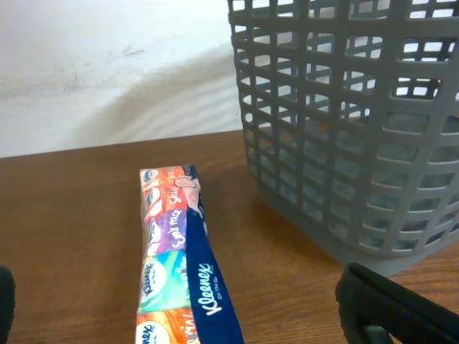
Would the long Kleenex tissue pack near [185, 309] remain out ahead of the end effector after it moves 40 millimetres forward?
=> Yes
